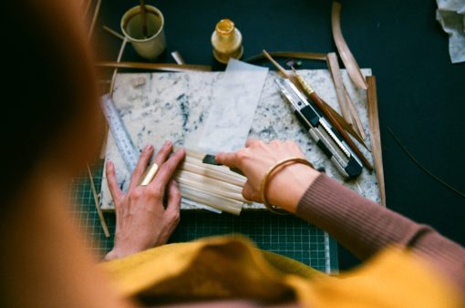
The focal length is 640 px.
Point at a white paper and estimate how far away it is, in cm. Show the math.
Location: (232, 107)
Edges: (214, 152), (251, 65)
Size in the image = sqrt((251 - 214)^2 + (152 - 65)^2) = 95 px
True size ≈ 12.5 cm
Depth = focal length * true size / size in the image = 640 * 12.5 / 95 = 84.2 cm
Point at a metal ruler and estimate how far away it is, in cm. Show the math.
Location: (128, 142)
Edges: (100, 102), (216, 212)
Size in the image = sqrt((216 - 100)^2 + (212 - 102)^2) = 160 px
True size ≈ 21.1 cm
Depth = focal length * true size / size in the image = 640 * 21.1 / 160 = 84.4 cm
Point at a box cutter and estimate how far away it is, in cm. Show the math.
Location: (321, 130)
Edges: (278, 78), (357, 175)
Size in the image = sqrt((357 - 278)^2 + (175 - 78)^2) = 125 px
True size ≈ 15.8 cm
Depth = focal length * true size / size in the image = 640 * 15.8 / 125 = 80.9 cm
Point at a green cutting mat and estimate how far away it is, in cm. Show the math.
Location: (216, 224)
Edges: (74, 208), (336, 246)
Size in the image = sqrt((336 - 74)^2 + (246 - 208)^2) = 265 px
True size ≈ 33.5 cm
Depth = focal length * true size / size in the image = 640 * 33.5 / 265 = 80.9 cm
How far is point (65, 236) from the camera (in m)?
0.520
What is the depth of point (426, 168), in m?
0.866
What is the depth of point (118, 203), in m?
0.808
